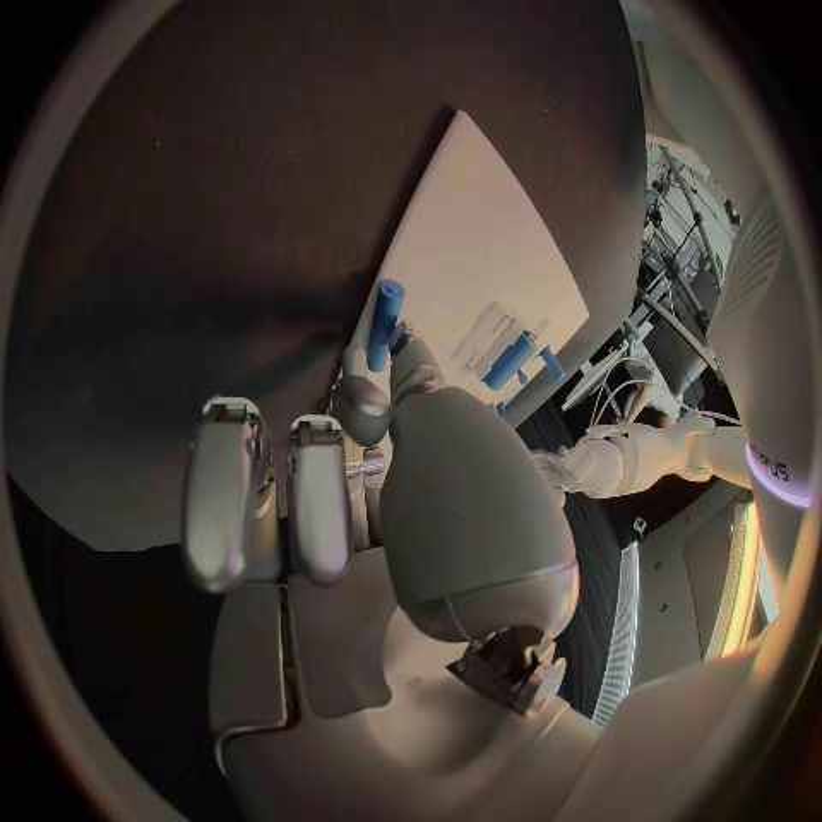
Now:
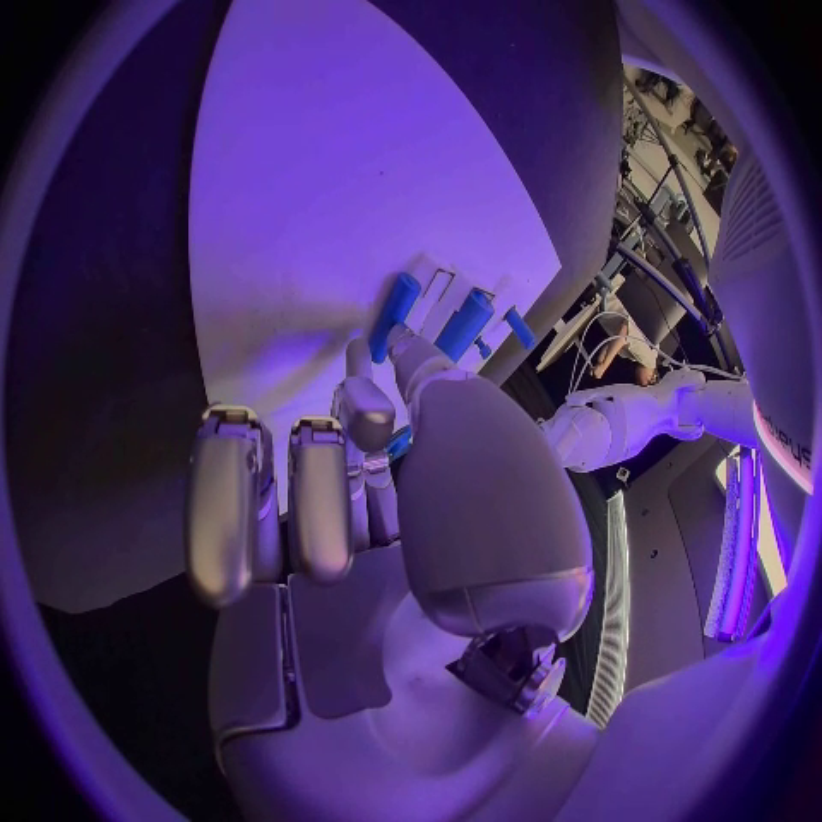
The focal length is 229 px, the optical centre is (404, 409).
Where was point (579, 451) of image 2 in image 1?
[594, 477]
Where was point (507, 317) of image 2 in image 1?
[542, 354]
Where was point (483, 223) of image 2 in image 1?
[535, 285]
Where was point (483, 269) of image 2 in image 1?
[529, 313]
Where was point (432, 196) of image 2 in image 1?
[508, 268]
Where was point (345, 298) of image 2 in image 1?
[446, 325]
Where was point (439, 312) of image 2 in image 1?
[499, 344]
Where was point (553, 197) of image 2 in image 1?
[586, 264]
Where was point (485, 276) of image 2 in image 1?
[531, 319]
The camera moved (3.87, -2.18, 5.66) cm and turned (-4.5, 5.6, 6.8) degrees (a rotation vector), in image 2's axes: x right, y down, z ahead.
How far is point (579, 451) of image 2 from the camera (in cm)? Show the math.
Same point in image 1: (594, 477)
Lens distortion: too large to triangulate
Depth by eye ≈ 29.0 cm
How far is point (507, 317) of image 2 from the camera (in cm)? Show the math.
Same point in image 1: (542, 354)
Lens distortion: too large to triangulate
Depth by eye ≈ 24.6 cm
